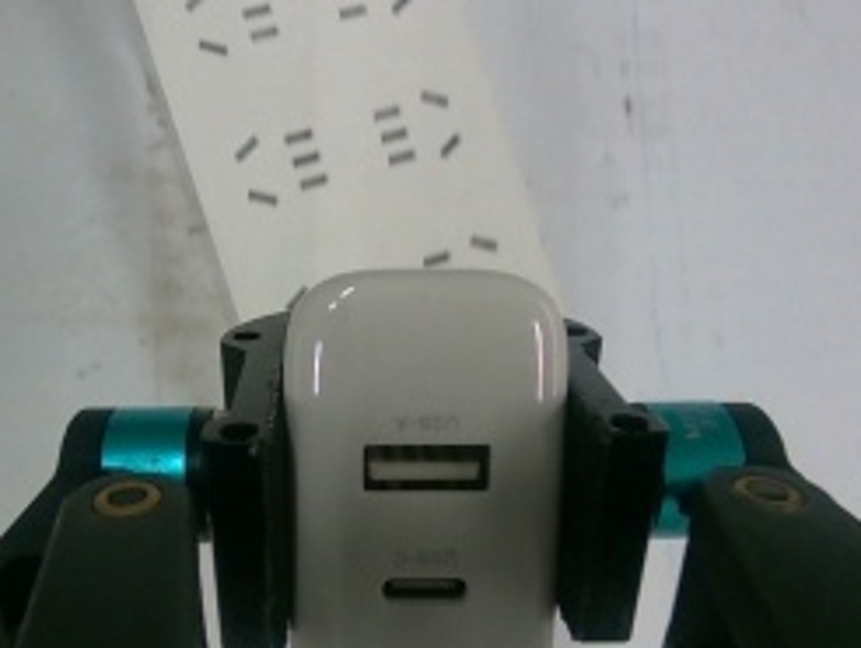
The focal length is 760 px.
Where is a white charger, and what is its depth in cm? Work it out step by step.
Position in the image: (428, 373)
Edge pixels: (299, 497), (558, 497)
Span in pixels = 558 - 299 = 259 px
True span ≈ 3.2 cm
Depth = focal length · true span / span in pixels = 760 · 3.2 / 259 = 9.4 cm
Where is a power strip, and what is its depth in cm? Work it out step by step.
Position in the image: (323, 92)
Edge pixels: (187, 159), (505, 138)
Span in pixels = √((505 - 187)² + (159 - 138)²) = 319 px
True span ≈ 8.7 cm
Depth = focal length · true span / span in pixels = 760 · 8.7 / 319 = 20.7 cm
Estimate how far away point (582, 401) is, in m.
0.09
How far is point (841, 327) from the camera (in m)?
0.26
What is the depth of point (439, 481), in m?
0.09
